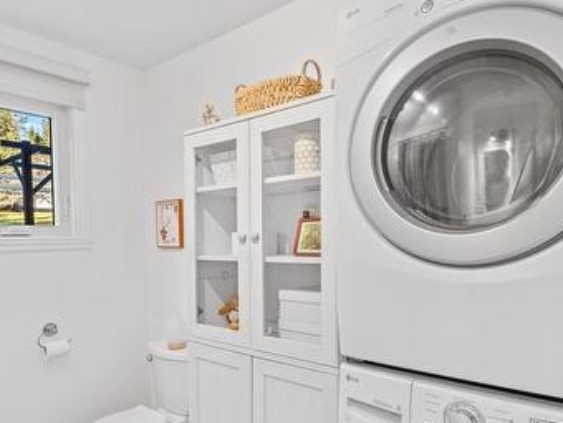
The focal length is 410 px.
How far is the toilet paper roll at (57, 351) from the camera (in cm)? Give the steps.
Edges: (41, 352), (71, 344)
Physical span ~ 14.9 cm
Apparent span = sqrt((71 - 41)**2 + (352 - 344)**2) = 31 px
Depth = focal length * physical span / apparent span = 410 * 14.9 / 31 = 197.1 cm
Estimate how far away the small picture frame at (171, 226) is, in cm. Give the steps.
Edges: (169, 198), (170, 248)
Physical span ~ 28.2 cm
Apparent span = sqrt((170 - 169)**2 + (248 - 198)**2) = 50 px
Depth = focal length * physical span / apparent span = 410 * 28.2 / 50 = 231.2 cm
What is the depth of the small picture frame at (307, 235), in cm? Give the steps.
Edges: (309, 213), (308, 256)
Physical span ~ 14.9 cm
Apparent span = sqrt((309 - 308)**2 + (256 - 213)**2) = 43 px
Depth = focal length * physical span / apparent span = 410 * 14.9 / 43 = 142.1 cm
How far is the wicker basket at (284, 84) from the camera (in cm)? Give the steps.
Edges: (235, 101), (321, 74)
Physical span ~ 32.4 cm
Apparent span = sqrt((321 - 235)**2 + (101 - 74)**2) = 90 px
Depth = focal length * physical span / apparent span = 410 * 32.4 / 90 = 147.6 cm
